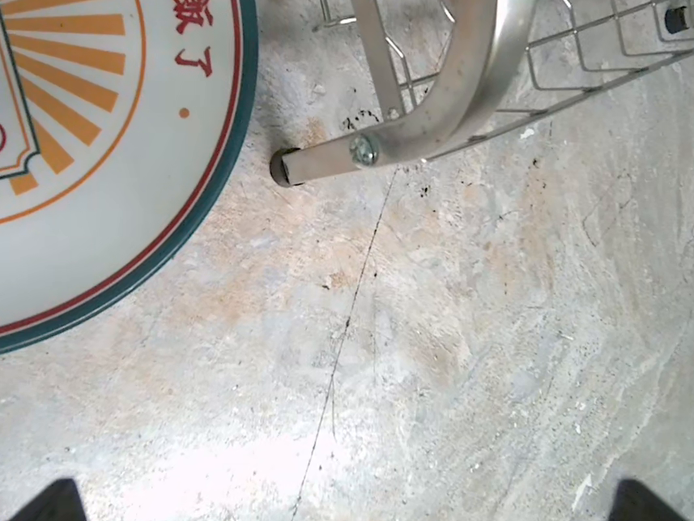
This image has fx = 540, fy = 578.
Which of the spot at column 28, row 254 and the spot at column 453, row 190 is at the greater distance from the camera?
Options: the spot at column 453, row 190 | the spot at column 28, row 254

the spot at column 453, row 190

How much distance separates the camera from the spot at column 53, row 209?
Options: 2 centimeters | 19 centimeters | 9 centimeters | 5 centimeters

19 centimeters

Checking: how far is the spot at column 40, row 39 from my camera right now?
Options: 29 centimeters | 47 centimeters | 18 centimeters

18 centimeters

